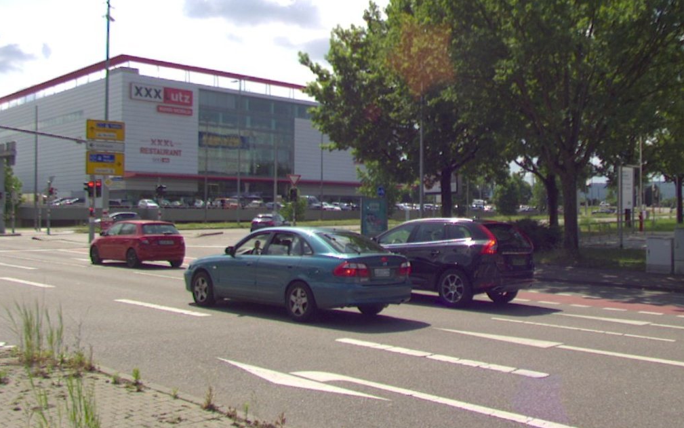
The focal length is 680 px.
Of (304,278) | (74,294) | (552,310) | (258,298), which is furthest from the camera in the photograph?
(74,294)

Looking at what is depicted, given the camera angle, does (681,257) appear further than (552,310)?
Yes

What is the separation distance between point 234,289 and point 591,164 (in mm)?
16555

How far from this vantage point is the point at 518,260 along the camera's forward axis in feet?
38.3

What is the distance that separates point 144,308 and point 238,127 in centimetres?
4698

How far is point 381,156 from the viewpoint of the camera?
36.1m

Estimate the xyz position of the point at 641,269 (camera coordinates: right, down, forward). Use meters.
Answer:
(9.62, 1.73, 20.98)

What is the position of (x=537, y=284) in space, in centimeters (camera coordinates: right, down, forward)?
(350, 122, 1181)

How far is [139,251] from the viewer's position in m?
21.0

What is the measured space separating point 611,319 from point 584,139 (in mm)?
14665

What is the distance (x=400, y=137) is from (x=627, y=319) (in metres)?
23.1

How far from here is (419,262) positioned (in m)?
9.98

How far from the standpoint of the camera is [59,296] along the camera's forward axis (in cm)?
1382

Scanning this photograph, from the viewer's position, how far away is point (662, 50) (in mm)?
20439

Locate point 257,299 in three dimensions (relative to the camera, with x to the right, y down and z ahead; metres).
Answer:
(-1.31, 1.32, 10.99)

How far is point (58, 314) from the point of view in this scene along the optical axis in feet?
36.2

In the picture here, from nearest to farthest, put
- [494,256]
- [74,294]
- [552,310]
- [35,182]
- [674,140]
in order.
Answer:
[494,256] → [552,310] → [74,294] → [674,140] → [35,182]

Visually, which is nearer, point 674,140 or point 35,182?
point 674,140

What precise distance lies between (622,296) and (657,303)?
171cm

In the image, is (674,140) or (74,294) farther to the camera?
(674,140)

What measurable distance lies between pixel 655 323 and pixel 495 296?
2681 mm

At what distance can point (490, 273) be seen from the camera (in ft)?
38.7

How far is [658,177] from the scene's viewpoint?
61236mm
